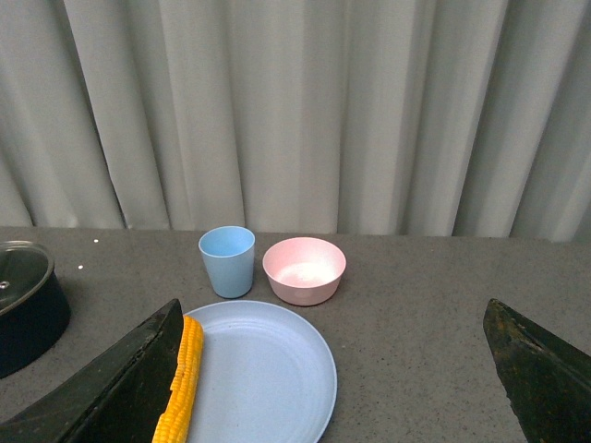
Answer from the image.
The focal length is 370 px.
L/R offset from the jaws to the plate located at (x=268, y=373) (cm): left: 4.0
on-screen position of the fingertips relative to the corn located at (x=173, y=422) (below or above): above
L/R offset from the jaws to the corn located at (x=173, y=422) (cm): left: 11.8
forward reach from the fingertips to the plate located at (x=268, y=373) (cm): 20.0
